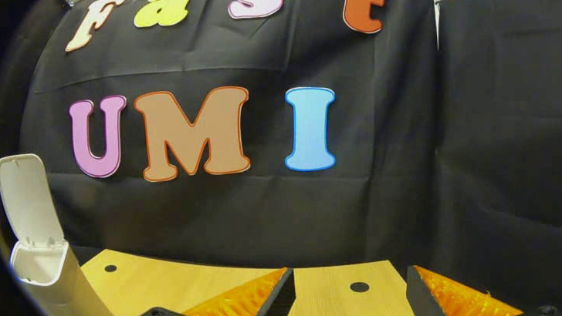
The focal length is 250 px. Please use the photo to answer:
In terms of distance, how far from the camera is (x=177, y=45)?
0.729 m

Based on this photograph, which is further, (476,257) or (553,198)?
(476,257)

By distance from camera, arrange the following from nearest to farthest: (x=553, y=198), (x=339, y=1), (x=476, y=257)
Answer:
(x=553, y=198)
(x=476, y=257)
(x=339, y=1)

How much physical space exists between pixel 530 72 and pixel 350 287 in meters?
0.917

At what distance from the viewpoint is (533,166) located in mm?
435

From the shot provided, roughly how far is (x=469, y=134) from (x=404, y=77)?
31.2 centimetres

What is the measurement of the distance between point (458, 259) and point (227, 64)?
42.78 inches

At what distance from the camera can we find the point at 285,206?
0.791 metres

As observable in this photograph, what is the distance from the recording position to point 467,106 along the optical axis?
25.99 inches

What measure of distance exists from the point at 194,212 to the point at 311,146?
0.451 m

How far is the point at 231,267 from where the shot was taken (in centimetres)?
81.1

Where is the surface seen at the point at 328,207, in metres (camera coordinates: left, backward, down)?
(-0.149, -0.786, 0.178)

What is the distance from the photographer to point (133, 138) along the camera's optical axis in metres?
0.752

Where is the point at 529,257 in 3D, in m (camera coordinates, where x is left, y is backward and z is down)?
(-0.692, -0.405, 0.318)

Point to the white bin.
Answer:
[53,272]

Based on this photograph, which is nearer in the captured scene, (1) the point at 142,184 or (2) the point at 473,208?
(2) the point at 473,208

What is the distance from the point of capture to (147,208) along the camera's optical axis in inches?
30.88

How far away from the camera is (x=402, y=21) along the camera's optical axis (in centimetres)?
72.4
